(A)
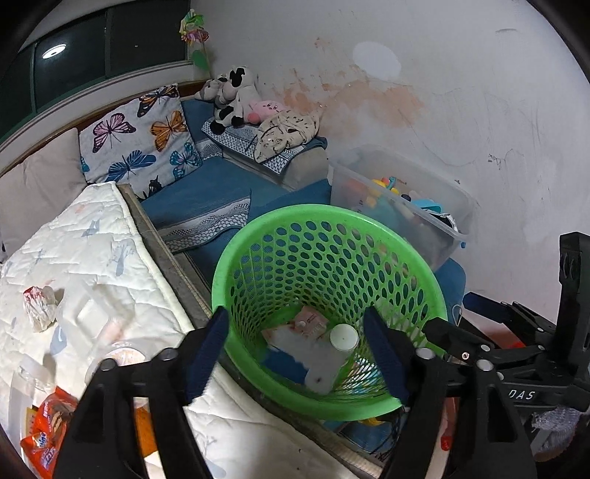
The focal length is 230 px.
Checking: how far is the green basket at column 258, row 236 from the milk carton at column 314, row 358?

25.1 centimeters

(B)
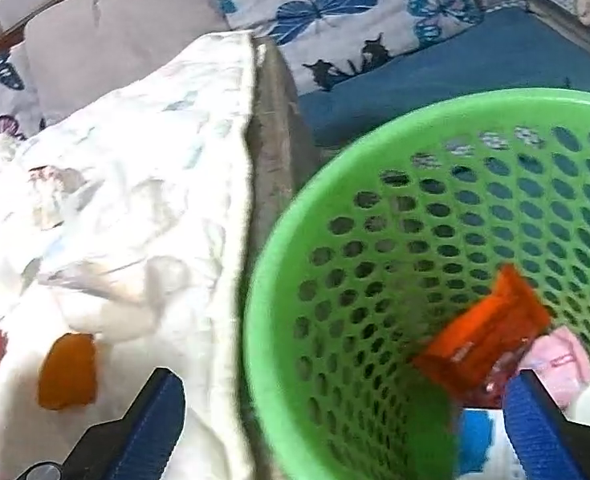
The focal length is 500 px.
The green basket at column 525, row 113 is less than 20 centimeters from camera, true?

No

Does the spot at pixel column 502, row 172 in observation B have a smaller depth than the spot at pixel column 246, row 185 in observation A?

Yes

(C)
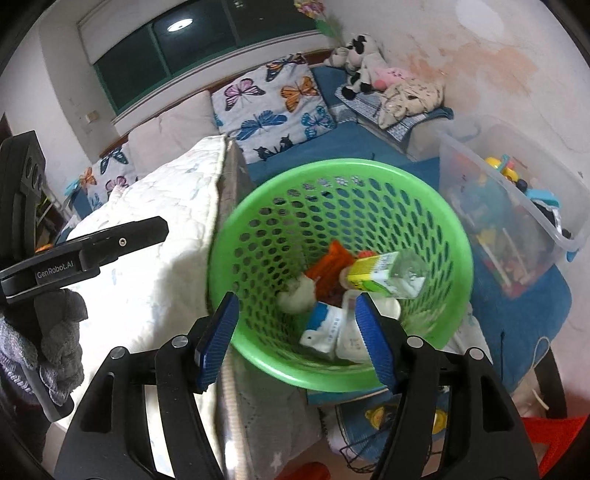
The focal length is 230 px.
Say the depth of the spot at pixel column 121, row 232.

11.1 centimeters

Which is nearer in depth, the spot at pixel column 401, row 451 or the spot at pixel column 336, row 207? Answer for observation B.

The spot at pixel column 336, row 207

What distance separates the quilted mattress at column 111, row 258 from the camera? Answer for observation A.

22.6 centimeters

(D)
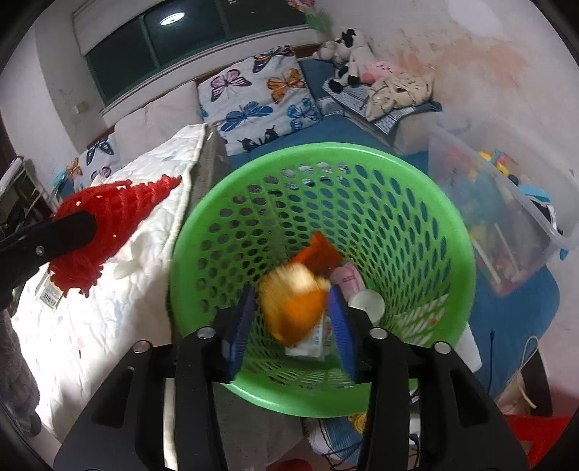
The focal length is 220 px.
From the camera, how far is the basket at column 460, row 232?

15.1 centimeters

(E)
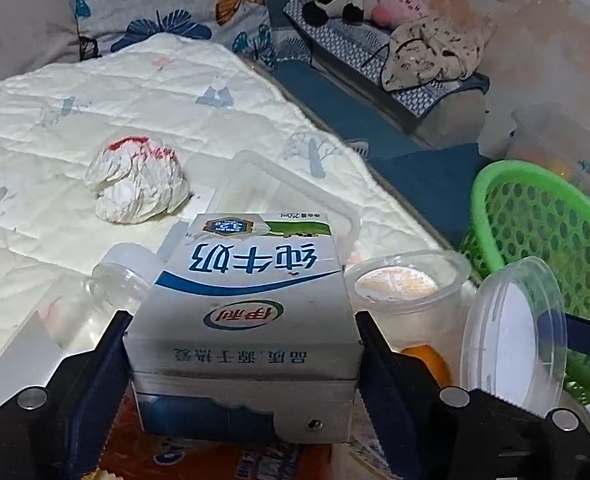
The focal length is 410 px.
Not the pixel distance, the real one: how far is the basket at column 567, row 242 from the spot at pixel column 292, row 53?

110.0 centimeters

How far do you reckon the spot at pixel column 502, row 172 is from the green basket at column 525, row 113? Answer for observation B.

4.5 centimeters

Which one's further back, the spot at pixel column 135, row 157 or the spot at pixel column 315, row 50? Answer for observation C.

The spot at pixel column 315, row 50

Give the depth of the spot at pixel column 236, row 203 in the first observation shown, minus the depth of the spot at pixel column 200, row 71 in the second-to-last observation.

-56.8 centimeters

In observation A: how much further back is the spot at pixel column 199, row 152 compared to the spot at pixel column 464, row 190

47.9 centimeters

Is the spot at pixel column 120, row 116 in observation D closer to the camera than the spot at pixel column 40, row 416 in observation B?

No

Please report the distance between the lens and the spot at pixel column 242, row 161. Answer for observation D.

98.8 centimeters

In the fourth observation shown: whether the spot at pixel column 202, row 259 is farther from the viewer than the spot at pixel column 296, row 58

No

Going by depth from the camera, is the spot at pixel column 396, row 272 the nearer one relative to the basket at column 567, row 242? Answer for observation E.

Yes

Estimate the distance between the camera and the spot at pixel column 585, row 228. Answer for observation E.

40.0 centimeters

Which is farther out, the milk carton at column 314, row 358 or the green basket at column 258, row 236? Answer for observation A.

The milk carton

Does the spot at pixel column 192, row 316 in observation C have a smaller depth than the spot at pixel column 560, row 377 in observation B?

Yes

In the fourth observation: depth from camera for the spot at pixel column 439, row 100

60.3 centimeters

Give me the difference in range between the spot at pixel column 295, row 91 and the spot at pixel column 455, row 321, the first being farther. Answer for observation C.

84.2 centimeters

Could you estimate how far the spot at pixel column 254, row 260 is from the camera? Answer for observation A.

29.0 centimeters

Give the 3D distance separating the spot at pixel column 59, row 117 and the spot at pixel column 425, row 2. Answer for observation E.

114.2 centimeters

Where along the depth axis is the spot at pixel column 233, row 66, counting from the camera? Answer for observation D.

87.1 centimeters

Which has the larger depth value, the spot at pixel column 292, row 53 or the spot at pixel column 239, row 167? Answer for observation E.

The spot at pixel column 292, row 53

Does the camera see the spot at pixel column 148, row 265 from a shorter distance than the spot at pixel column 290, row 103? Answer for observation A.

Yes

